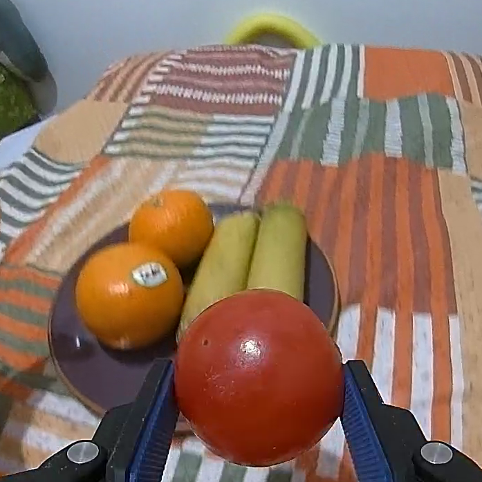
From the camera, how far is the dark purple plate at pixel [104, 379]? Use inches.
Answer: 9.6
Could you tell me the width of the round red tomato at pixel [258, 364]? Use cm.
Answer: 4.2
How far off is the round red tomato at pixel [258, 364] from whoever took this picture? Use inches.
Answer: 3.8
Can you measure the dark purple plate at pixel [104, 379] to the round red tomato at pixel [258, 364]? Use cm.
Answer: 18.0
